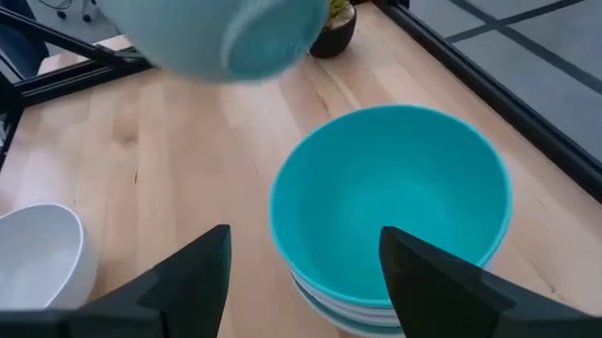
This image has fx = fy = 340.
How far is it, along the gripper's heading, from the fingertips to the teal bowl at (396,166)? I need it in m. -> Close to 0.174 m.
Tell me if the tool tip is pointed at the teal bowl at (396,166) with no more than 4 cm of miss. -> No.
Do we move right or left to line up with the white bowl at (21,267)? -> From what I can see, left.
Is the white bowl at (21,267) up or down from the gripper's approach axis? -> It's down.
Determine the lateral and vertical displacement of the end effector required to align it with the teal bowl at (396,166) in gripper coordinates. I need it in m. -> Go 0.089 m to the right and 0.028 m down.
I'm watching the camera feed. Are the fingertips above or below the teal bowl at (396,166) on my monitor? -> The fingertips appear below the teal bowl at (396,166) in the image.
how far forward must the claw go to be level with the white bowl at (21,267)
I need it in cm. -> Close to 22.0 cm.
